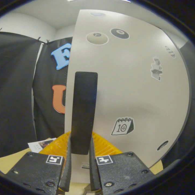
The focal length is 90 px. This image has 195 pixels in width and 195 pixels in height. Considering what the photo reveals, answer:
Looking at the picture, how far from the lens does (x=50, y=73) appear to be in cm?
88.6

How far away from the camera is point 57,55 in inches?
34.70

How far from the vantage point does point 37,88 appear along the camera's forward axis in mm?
892

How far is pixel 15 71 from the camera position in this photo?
617 millimetres

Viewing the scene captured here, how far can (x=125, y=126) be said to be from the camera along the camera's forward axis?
0.161 meters

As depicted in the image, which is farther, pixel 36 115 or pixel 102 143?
pixel 36 115

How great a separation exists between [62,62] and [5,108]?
2.974 feet

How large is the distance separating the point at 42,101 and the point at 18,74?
0.511 metres

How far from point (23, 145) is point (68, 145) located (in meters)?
1.243

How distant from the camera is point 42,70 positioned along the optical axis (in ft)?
2.931

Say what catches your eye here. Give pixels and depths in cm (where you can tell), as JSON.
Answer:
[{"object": "tall black handle", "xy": [83, 111], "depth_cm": 11.9}, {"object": "tan floor", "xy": [5, 162]}, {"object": "white shoe cabinet door", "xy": [133, 89]}, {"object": "paper sheet", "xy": [39, 145]}]

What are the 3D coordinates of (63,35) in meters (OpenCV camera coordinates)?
(-0.567, -1.434, 1.194)

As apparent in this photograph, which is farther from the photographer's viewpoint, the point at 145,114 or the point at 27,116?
the point at 27,116

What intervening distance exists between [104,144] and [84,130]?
0.038 m

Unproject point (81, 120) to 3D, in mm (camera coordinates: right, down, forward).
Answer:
(-22, 37, 118)

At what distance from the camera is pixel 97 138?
0.402 feet

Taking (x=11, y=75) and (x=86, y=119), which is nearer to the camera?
(x=86, y=119)

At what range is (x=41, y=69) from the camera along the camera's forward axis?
2.934 ft
